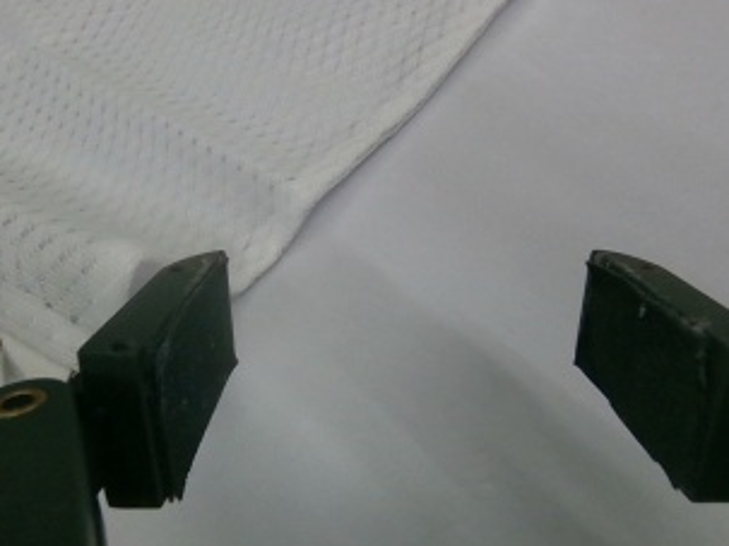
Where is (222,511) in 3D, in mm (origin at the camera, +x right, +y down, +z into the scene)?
(-35, 59, 130)

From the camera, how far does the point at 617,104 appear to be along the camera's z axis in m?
0.17

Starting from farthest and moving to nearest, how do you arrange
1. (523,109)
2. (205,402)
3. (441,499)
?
(523,109)
(441,499)
(205,402)

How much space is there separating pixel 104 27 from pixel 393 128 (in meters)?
0.13

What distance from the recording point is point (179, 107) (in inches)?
7.34

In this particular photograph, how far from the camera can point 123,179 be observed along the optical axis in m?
0.17

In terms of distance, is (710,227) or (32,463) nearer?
(32,463)

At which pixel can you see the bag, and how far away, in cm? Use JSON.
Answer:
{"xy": [133, 126], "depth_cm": 18.3}

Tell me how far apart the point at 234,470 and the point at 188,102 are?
128 mm

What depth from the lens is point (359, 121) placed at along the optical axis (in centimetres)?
17.9

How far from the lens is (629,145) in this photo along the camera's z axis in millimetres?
166

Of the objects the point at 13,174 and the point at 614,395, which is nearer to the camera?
the point at 614,395

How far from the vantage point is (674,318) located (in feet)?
0.25

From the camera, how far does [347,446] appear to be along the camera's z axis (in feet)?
0.44

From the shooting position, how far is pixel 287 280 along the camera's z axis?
15.7 centimetres

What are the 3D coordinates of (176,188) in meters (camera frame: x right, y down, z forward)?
(-0.060, -0.027, 0.167)

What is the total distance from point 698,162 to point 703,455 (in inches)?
4.73

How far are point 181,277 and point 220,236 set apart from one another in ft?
0.23
